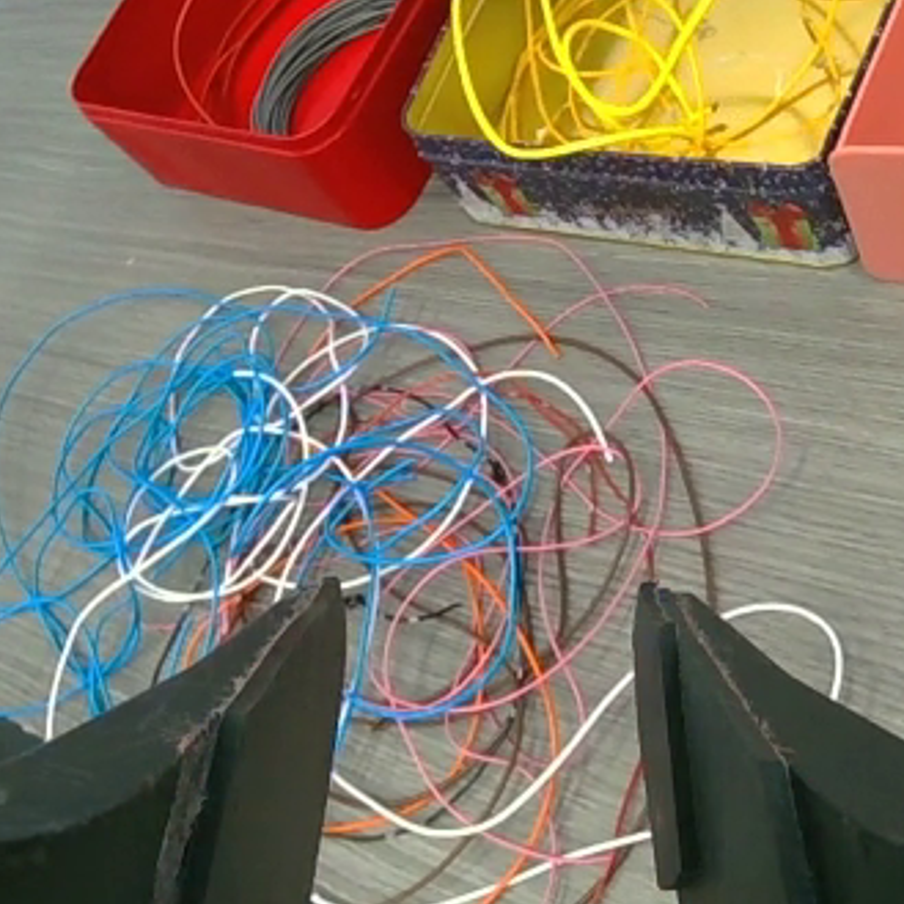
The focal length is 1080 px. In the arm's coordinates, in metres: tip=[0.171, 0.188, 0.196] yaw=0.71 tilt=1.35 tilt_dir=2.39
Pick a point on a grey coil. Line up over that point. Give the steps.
Grey coil: at (306, 45)
Going straight down, the gripper lands at: (800, 819)
Offset right in the picture ~ -0.189 m
Offset up in the picture ~ 0.369 m
Picture right, in the arm's axes = (cos(yaw), sin(yaw)) = (cos(0.71), sin(0.71)) = (0.758, 0.652)
Picture up, in the arm's axes = (-sin(yaw), cos(yaw)) = (-0.652, 0.758)
Move = offset right * picture right + offset up * picture up = -0.189 * (0.758, 0.652) + 0.369 * (-0.652, 0.758) = (-0.384, 0.156) m
New position = tip + move = (0.171, 0.188) + (-0.384, 0.156) = (-0.213, 0.344) m
Distance to move = sqrt((-0.384)**2 + 0.156**2) = 0.414 m
Lined up before the move (within 0.02 m)? 0.414 >= 0.02, so no
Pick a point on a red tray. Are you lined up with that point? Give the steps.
Red tray: at (350, 168)
Going straight down, the gripper lands at: (800, 819)
Offset right in the picture ~ -0.141 m
Offset up in the picture ~ 0.255 m
Picture right, in the arm's axes = (cos(yaw), sin(yaw)) = (cos(0.71), sin(0.71)) = (0.758, 0.652)
Picture up, in the arm's axes = (-sin(yaw), cos(yaw)) = (-0.652, 0.758)
Move = offset right * picture right + offset up * picture up = -0.141 * (0.758, 0.652) + 0.255 * (-0.652, 0.758) = (-0.273, 0.101) m
New position = tip + move = (0.171, 0.188) + (-0.273, 0.101) = (-0.102, 0.289) m
Distance to move = sqrt((-0.273)**2 + 0.101**2) = 0.291 m
Lined up (within 0.02 m)? 0.291 >= 0.02, so no
